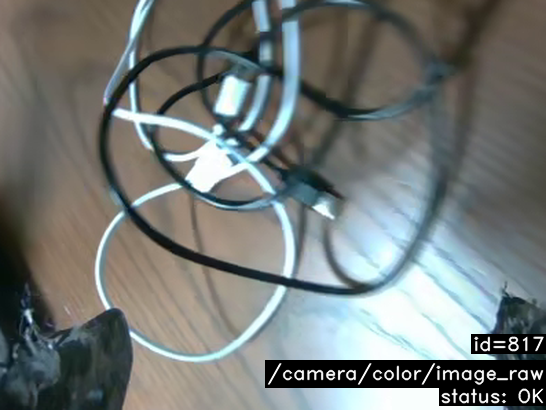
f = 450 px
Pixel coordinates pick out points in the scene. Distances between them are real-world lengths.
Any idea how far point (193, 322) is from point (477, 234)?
14.4 centimetres

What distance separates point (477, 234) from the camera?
13.3 centimetres

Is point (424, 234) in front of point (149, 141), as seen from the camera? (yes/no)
yes

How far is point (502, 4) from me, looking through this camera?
12.3 centimetres

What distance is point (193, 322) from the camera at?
22.3 centimetres

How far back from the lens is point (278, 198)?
18.1 centimetres

